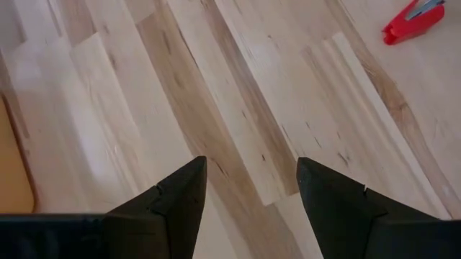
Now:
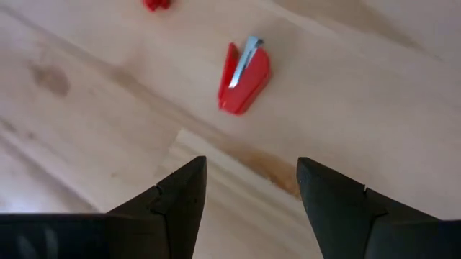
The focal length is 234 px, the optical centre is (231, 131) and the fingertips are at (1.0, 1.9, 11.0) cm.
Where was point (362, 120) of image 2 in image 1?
out of view
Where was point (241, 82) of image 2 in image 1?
[412, 20]
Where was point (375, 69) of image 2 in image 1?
out of view
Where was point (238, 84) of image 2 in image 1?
[410, 20]
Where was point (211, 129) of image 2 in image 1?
[362, 44]
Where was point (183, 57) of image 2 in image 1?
out of view
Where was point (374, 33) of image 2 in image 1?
out of view
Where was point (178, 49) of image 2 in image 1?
out of view
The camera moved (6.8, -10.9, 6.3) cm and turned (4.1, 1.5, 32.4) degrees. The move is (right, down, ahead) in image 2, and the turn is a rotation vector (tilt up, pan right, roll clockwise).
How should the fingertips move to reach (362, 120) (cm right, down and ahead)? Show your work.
In image 1: out of view, so can't triangulate
Estimated depth ≈ 13.0 cm
Right of the camera = (x − centre x) × depth / focal length = (362 − 231) × 13.0 / 234 = 7.3 cm
Down from the camera = (y − centre y) × depth / focal length = (120 − 131) × 13.0 / 234 = -0.6 cm
Offset = (right, down, depth) − fingertips = (7.3, -0.6, 13.0) − (1.0, 1.9, 11.0) = (6.3, -2.5, 2.0) cm
Between the fingers? no
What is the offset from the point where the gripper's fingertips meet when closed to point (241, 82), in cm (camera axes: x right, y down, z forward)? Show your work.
In image 1: (412, 20)
Lens distortion: small
With the camera's turn undone = (412, 20) rotated by (-4.1, -1.5, -32.4) degrees = (318, -32)
Parallax in y = -32 − 82 = -114 px
Pixels from centre = -32 − 131 = -163 px
Depth = (focal length × move down − pixels from centre × move ahead) / parallax = (234 × (-10.9) − (-163) × 6.3) / (-114) = (-2550.6 − (-1026.9)) / (-114) = -1523.7 / (-114) = 13.4 cm
Right of the camera = (x − centre x) × depth / focal length = (241 − 231) × 13.4 / 234 = 0.6 cm
Down from the camera = (y − centre y) × depth / focal length = (82 − 131) × 13.4 / 234 = -2.8 cm
Offset = (right, down, depth) − fingertips = (0.6, -2.8, 13.4) − (1.0, 1.9, 11.0) = (-0.4, -4.7, 2.4) cm
Between the fingers? no
